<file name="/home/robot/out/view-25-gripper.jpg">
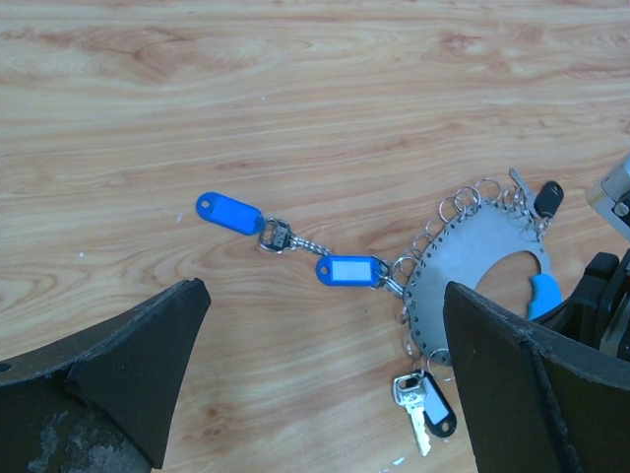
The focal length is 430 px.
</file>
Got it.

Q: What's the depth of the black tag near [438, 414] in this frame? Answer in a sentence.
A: Seen from the camera, the black tag near [438, 414] lies at a depth of 11.5 in.
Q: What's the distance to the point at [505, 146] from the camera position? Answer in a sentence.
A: Measured from the camera, the point at [505, 146] is 16.2 in away.
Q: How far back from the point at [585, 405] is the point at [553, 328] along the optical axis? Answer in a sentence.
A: Seen from the camera, the point at [553, 328] lies further off than the point at [585, 405] by about 6.6 in.
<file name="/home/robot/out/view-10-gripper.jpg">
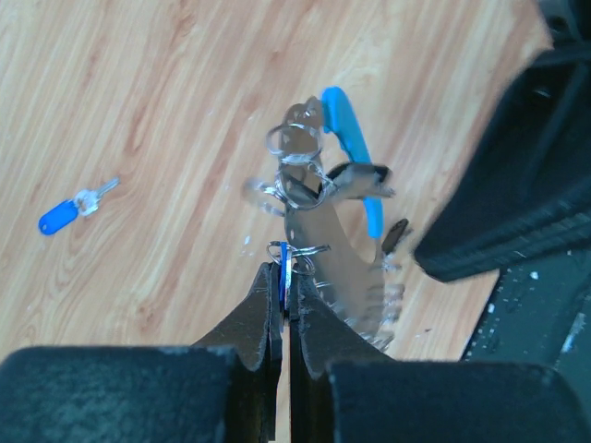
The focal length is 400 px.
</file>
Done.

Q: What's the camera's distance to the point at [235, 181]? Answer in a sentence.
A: The point at [235, 181] appears at a camera distance of 14.9 in.
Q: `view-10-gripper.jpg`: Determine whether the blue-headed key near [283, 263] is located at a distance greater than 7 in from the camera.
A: no
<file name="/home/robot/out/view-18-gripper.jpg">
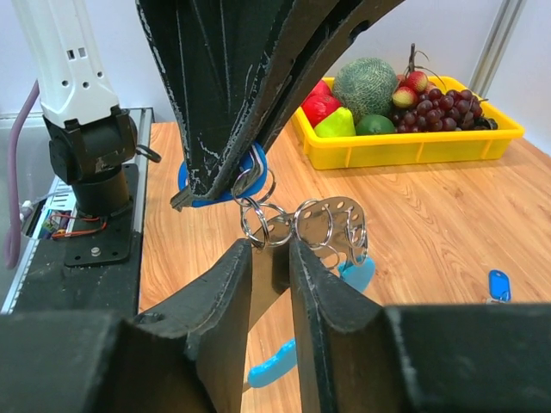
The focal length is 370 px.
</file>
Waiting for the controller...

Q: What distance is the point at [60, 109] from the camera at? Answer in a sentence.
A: Seen from the camera, the point at [60, 109] lies at a depth of 14.0 in.
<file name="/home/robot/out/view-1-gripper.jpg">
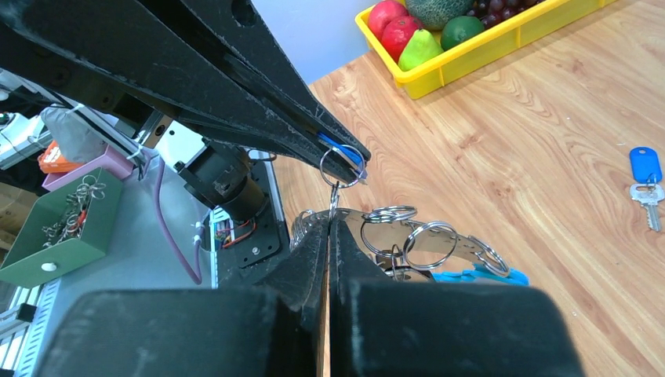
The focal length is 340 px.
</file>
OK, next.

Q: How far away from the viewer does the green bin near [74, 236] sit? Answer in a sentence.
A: The depth of the green bin near [74, 236] is 25.1 in.
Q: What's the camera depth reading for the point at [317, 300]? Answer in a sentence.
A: The estimated depth of the point at [317, 300] from the camera is 2.7 in.
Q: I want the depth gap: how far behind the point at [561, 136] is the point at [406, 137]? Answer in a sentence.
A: Subtracting the depth of the point at [561, 136] from that of the point at [406, 137] gives 3.8 in.
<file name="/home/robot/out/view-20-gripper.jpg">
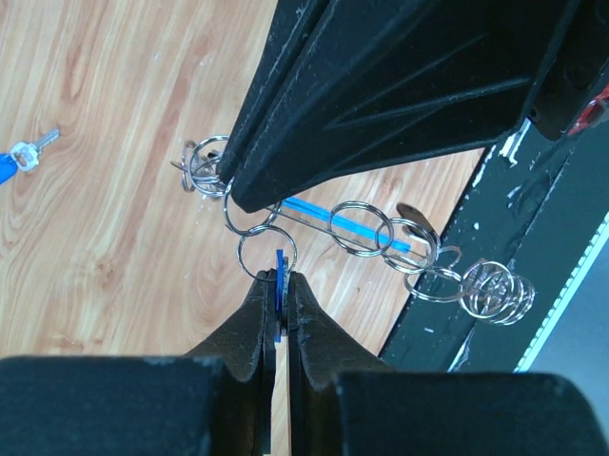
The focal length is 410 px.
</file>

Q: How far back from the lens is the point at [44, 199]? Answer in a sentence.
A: The distance between the lens and the point at [44, 199] is 14.9 in.
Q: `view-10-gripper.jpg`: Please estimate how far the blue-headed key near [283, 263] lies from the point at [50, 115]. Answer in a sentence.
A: Measured point to point, the blue-headed key near [283, 263] and the point at [50, 115] are 15.9 in apart.
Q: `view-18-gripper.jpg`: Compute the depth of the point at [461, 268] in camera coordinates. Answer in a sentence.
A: Looking through the camera, the point at [461, 268] is about 17.7 in away.
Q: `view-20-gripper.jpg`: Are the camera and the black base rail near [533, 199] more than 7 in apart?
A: yes
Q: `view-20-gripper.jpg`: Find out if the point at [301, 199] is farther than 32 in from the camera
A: no
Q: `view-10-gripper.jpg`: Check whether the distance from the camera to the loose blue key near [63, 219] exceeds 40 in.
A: no
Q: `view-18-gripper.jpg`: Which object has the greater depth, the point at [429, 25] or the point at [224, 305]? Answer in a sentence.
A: Between the point at [224, 305] and the point at [429, 25], the one that lies farther from the camera is the point at [429, 25].
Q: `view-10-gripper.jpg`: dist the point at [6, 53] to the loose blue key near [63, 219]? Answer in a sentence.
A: The point at [6, 53] and the loose blue key near [63, 219] are 7.9 in apart.
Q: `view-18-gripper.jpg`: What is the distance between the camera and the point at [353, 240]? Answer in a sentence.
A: The distance from the camera to the point at [353, 240] is 6.6 in.
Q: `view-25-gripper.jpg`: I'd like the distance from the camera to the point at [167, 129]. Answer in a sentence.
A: The depth of the point at [167, 129] is 12.5 in.
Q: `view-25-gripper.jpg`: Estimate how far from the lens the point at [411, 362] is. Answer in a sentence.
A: The image puts the point at [411, 362] at a depth of 11.9 in.
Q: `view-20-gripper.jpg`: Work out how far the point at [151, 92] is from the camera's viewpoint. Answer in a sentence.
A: From the lens, the point at [151, 92] is about 14.2 in away.
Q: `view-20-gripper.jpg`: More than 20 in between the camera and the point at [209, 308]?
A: no
